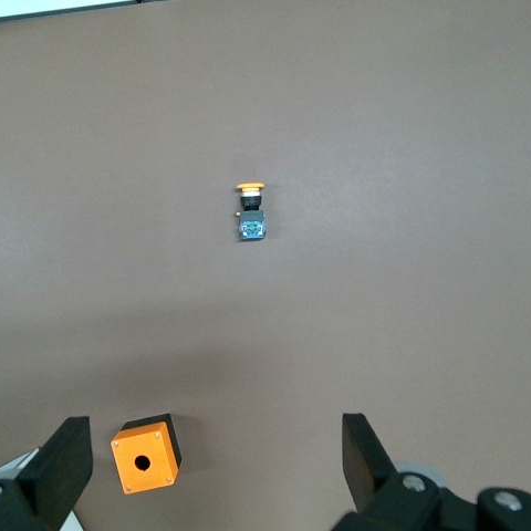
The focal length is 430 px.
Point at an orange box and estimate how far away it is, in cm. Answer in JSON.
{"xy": [145, 454], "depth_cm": 57.5}
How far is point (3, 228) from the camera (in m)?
0.634
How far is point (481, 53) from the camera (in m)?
0.594
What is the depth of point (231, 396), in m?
0.634
